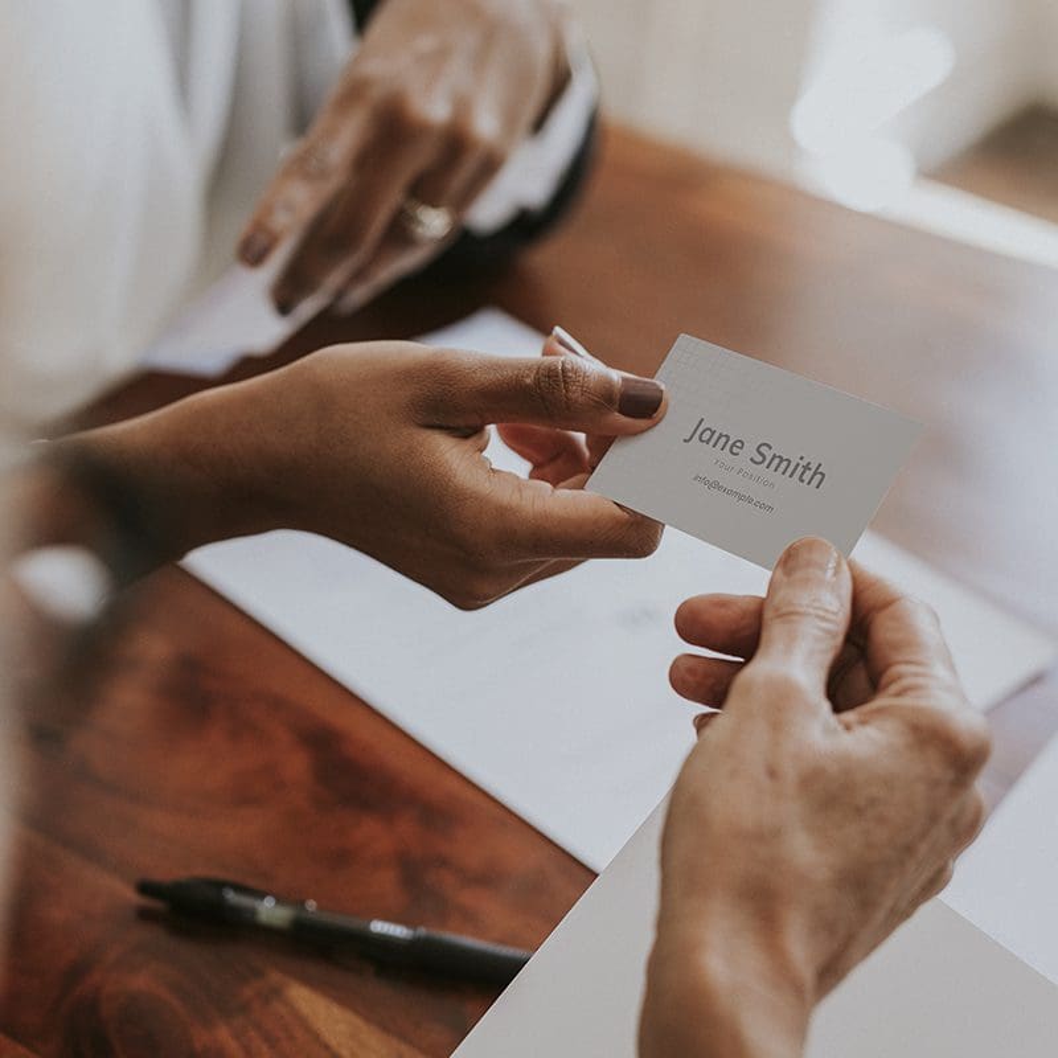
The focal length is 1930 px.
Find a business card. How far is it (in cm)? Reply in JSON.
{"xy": [757, 456], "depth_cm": 57.0}
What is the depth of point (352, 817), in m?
0.658
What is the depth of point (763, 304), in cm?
91.3
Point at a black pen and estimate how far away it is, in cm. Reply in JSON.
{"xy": [340, 929], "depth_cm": 61.6}
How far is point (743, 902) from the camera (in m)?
0.486
